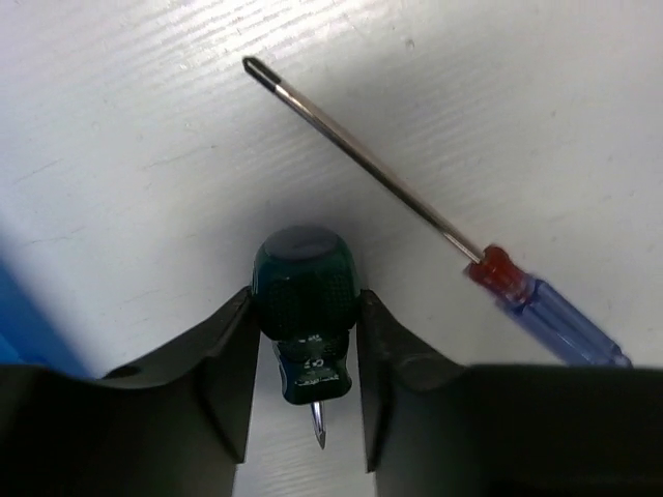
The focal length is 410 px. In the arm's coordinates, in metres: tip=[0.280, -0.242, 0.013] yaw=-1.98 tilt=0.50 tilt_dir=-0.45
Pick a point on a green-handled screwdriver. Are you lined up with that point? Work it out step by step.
Green-handled screwdriver: at (305, 290)
Spot straight below the gripper: (309, 298)
Gap right in the picture ≈ 0.000 m
Gap up in the picture ≈ 0.016 m
Picture right, in the arm's axes = (cos(yaw), sin(yaw)) = (cos(-1.98), sin(-1.98)) = (-0.398, -0.917)
Picture up, in the arm's axes = (-sin(yaw), cos(yaw)) = (0.917, -0.398)
Move = gap right × picture right + gap up × picture up = 0.000 × (-0.398, -0.917) + 0.016 × (0.917, -0.398) = (0.015, -0.006) m
New position = tip + move = (0.280, -0.242) + (0.015, -0.006) = (0.295, -0.248) m
Distance to move = √(0.015² + (-0.006)²) = 0.016 m
Lined up (within 0.02 m)? 0.016 < 0.02, so yes
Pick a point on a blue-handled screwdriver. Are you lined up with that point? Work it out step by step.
Blue-handled screwdriver: at (528, 299)
Spot straight below the gripper: (309, 298)
Gap right in the picture ≈ 0.075 m
Gap up in the picture ≈ 0.005 m
Picture right, in the arm's axes = (cos(yaw), sin(yaw)) = (cos(-1.98), sin(-1.98)) = (-0.398, -0.917)
Picture up, in the arm's axes = (-sin(yaw), cos(yaw)) = (0.917, -0.398)
Move = gap right × picture right + gap up × picture up = 0.075 × (-0.398, -0.917) + 0.005 × (0.917, -0.398) = (-0.025, -0.071) m
New position = tip + move = (0.280, -0.242) + (-0.025, -0.071) = (0.255, -0.313) m
Distance to move = √((-0.025)² + (-0.071)²) = 0.075 m
Lined up (within 0.02 m)? 0.075 ≥ 0.02, so no
